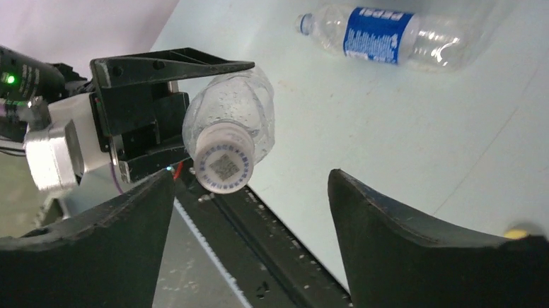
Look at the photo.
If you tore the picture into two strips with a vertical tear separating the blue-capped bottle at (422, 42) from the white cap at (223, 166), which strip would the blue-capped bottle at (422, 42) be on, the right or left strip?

Right.

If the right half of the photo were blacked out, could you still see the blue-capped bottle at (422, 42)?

No.

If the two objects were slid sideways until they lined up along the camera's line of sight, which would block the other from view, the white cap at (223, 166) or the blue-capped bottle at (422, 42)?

The white cap.

